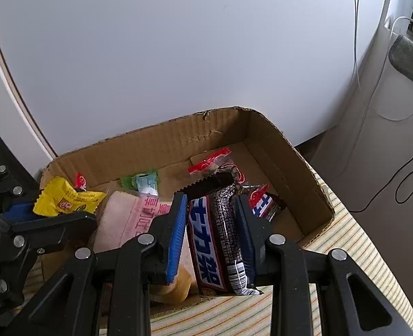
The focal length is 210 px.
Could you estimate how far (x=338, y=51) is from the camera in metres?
0.27

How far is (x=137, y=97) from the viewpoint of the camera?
0.631 ft

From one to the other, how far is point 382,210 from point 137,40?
0.66m

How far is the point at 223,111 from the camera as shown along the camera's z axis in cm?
23.7

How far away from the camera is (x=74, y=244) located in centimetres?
17.7

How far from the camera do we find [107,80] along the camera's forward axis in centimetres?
16.3

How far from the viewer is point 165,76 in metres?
0.19

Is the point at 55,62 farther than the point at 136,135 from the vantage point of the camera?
No

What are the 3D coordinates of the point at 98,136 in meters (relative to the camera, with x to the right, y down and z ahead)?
(-0.116, -0.031, 0.202)

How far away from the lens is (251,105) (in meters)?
0.28

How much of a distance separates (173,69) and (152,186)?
0.13 m

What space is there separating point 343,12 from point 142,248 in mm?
389

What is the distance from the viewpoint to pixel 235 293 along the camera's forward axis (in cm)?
9.3

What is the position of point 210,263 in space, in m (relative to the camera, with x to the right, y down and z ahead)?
(0.002, 0.050, 0.101)

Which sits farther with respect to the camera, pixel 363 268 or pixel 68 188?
pixel 363 268

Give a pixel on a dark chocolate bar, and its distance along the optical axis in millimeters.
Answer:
(224, 238), 103 millimeters

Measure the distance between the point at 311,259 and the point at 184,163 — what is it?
207mm

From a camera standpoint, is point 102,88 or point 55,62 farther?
point 102,88
